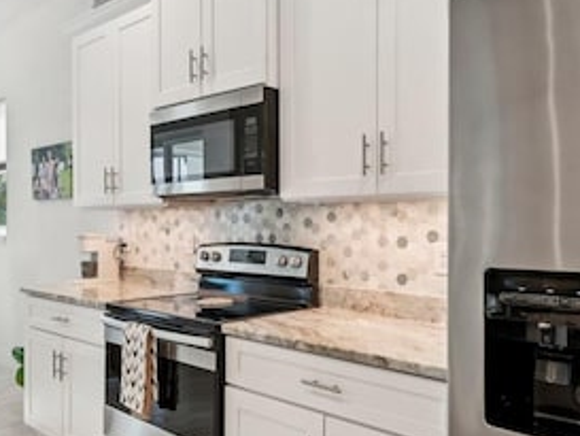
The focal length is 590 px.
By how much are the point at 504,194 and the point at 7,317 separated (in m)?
4.72

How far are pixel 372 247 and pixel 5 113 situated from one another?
3.99 metres

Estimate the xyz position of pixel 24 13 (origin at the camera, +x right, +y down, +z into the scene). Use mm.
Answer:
(-2223, -1697, 4738)

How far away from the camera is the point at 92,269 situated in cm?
362

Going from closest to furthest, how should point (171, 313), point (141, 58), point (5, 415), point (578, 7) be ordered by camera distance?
point (578, 7) < point (171, 313) < point (141, 58) < point (5, 415)

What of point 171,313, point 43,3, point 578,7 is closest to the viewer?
point 578,7

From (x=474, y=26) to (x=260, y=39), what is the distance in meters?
1.17

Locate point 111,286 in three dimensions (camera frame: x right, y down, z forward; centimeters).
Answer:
(-105, 39, 335)

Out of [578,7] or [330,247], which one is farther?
[330,247]

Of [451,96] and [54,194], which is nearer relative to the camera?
[451,96]

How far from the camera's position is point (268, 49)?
7.90 ft

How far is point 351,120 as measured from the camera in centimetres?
221

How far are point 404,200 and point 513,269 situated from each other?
99 cm

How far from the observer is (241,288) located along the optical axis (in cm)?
288

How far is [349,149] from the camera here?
2.22 metres

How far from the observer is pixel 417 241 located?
2.34 metres

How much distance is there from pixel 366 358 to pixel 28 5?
426 centimetres

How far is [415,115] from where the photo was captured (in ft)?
6.71

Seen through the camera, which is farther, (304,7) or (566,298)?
(304,7)

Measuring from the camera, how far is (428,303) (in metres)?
2.28

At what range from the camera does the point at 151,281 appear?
3.51 metres

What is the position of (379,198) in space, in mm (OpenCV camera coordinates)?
(327, -73, 2270)

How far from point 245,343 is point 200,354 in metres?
0.21
